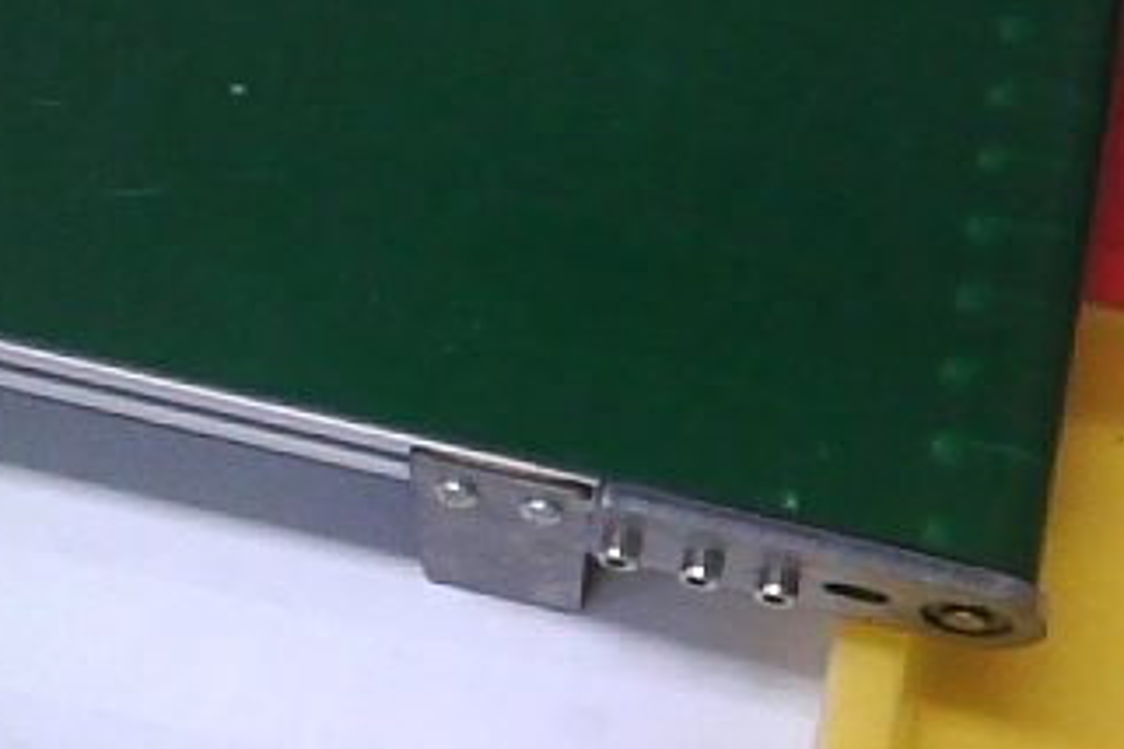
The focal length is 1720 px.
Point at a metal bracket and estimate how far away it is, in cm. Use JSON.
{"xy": [505, 526], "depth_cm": 31.6}
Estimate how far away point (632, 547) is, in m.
0.30
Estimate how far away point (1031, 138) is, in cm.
32.4
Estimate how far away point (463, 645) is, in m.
0.36
